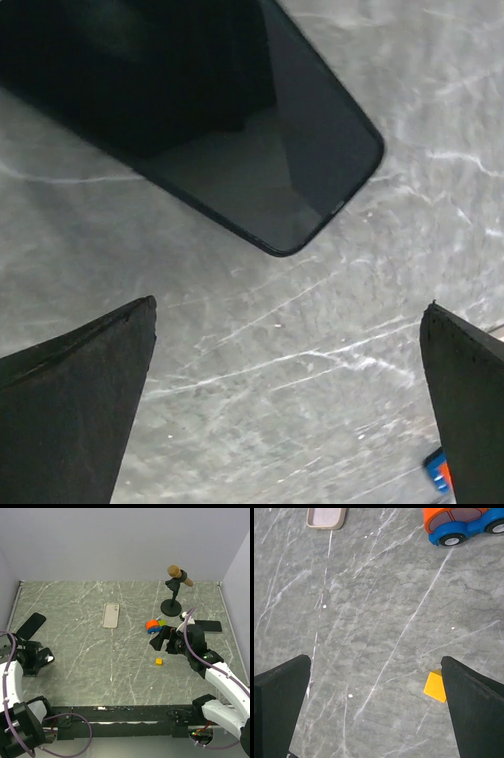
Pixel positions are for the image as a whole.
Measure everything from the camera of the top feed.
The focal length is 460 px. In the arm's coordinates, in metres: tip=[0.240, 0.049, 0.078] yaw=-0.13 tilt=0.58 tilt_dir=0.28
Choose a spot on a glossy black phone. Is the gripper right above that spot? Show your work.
Glossy black phone: pixel (209, 116)
Going straight down, the gripper lands at: (216, 218)
Error right in the picture ≈ 0.001 m
Error up in the picture ≈ 0.046 m
Picture right, in the arm's axes = (cos(yaw), sin(yaw)) = (cos(-0.13), sin(-0.13)) = (0.992, -0.130)
Picture up, in the arm's axes = (-sin(yaw), cos(yaw)) = (0.130, 0.992)
Move = error right × picture right + error up × picture up = 0.001 × (0.992, -0.130) + 0.046 × (0.130, 0.992) = (0.007, 0.046) m
Goal = tip + move = (0.240, 0.049) + (0.007, 0.046) = (0.247, 0.095) m
Distance to move = √(0.007² + 0.046²) = 0.047 m
Lined up (within 0.02 m)? 0.047 ≥ 0.02, so no
